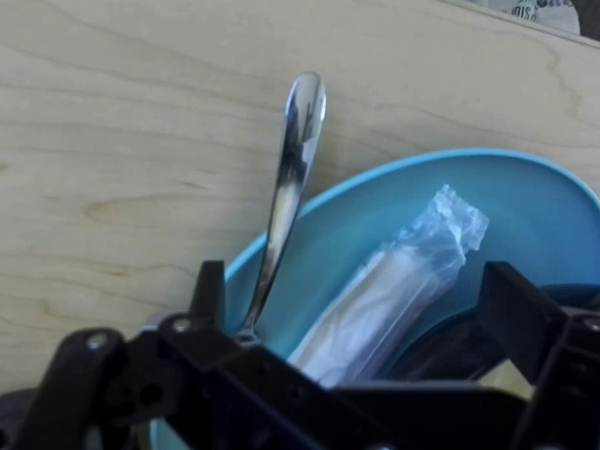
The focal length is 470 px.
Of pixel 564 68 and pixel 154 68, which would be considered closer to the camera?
pixel 154 68

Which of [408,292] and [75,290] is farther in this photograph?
[408,292]

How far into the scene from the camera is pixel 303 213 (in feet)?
0.64

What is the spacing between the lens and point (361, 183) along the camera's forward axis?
198mm

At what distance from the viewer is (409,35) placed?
19.0 cm

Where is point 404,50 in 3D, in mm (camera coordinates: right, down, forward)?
(41, -69, 192)

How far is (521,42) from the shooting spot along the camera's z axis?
0.21 m

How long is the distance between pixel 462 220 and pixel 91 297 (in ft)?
0.56

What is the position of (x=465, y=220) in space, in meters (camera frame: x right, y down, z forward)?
(0.078, -0.002, 0.232)

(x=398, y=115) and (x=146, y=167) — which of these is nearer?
(x=146, y=167)

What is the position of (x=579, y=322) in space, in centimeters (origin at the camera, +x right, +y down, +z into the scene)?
(6.9, 2.4, 12.3)

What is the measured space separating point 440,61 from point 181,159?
113 millimetres

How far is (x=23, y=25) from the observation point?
0.14 m

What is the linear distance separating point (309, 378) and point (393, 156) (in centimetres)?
14.1

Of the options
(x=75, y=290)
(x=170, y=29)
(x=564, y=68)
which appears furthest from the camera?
(x=564, y=68)

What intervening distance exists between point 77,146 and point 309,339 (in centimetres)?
14.2

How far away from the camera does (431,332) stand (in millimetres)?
235

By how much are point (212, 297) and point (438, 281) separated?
0.14m

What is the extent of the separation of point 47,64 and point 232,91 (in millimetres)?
63

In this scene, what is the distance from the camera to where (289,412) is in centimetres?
8.1

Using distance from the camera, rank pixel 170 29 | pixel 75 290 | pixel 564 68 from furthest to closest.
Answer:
pixel 564 68
pixel 75 290
pixel 170 29

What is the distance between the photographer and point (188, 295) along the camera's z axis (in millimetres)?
206

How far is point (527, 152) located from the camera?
0.786 ft
